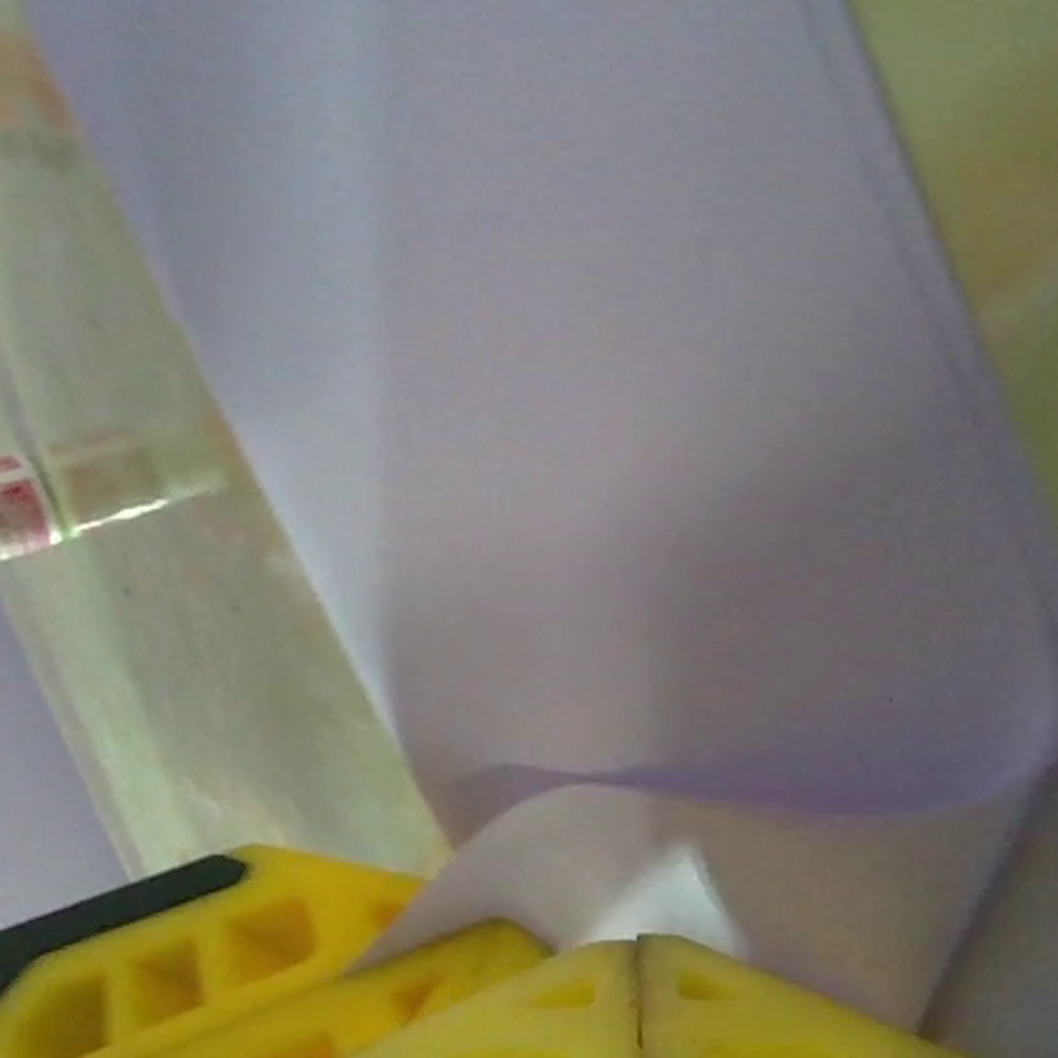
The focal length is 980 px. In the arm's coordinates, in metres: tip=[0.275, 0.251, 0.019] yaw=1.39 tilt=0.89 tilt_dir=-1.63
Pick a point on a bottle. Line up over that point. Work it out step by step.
Bottle: pixel (6, 507)
Where the gripper would land: (689, 948)
Error right in the image ≈ -0.264 m
Error up in the image ≈ -0.033 m (measured parallel to the ground, though from here the point appears above the landing spot)
Image right, in the arm's axes = (cos(yaw), sin(yaw)) = (cos(1.39), sin(1.39)) = (0.180, 0.984)
Image up, in the arm's axes = (-sin(yaw), cos(yaw)) = (-0.984, 0.180)
Move = error right · image right + error up · image up = -0.264 · (0.180, 0.984) + (-0.033) · (-0.984, 0.180) = (-0.015, -0.266) m
Target = tip + move = (0.275, 0.251) + (-0.015, -0.266) = (0.260, -0.015) m
Distance to move = √((-0.015)² + (-0.266)²) = 0.266 m
Already lined up (within 0.02 m)? 0.266 ≥ 0.02, so no
